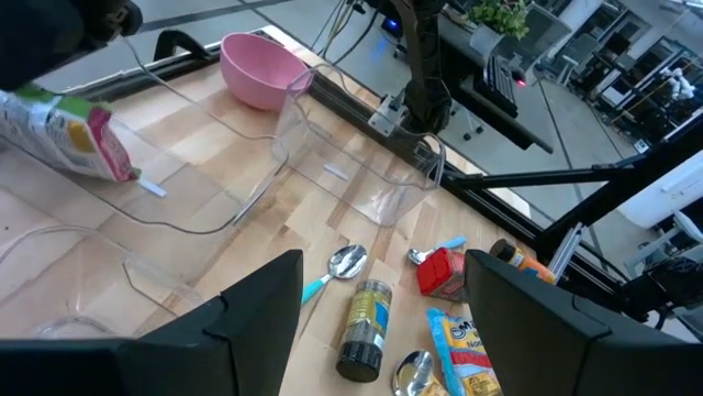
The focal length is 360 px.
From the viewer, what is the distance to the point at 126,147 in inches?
16.62

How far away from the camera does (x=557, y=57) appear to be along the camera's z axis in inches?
185.08

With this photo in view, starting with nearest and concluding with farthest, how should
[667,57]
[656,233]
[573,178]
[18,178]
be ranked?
[18,178], [573,178], [656,233], [667,57]

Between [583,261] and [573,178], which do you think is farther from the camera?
[583,261]

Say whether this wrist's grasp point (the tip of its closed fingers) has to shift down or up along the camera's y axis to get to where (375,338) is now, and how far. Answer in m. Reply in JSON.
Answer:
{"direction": "down", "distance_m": 0.121}

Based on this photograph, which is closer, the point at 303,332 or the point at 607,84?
the point at 303,332

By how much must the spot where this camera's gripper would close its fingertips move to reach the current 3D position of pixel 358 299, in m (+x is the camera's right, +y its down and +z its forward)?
(-0.005, 0.092, 0.294)

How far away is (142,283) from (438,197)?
0.52m

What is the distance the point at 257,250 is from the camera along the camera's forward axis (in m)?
0.42

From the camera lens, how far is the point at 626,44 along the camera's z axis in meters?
4.35

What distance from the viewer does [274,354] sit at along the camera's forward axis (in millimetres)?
79

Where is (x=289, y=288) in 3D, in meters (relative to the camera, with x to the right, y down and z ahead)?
(-0.016, 0.022, 0.089)

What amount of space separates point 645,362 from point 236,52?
0.65 meters

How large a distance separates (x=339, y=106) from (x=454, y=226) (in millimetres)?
324

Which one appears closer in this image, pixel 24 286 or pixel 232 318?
pixel 232 318

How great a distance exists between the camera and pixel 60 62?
0.25m

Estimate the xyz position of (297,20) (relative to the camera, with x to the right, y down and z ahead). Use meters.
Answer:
(-0.501, -1.577, 3.088)

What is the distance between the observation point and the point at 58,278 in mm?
302

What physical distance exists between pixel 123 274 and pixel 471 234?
550 millimetres

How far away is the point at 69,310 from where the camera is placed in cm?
29.1

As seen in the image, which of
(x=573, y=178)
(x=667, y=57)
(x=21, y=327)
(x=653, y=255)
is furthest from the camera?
(x=667, y=57)

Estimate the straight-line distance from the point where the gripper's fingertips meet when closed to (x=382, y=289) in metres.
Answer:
0.32

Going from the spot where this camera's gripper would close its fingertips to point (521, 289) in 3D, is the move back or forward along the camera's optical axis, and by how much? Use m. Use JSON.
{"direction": "back", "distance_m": 0.032}

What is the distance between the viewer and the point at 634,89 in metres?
4.46

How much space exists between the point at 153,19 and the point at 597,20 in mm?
4948

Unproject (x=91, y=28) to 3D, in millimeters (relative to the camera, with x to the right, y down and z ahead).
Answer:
(-198, -130, 265)

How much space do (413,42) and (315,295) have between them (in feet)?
1.22
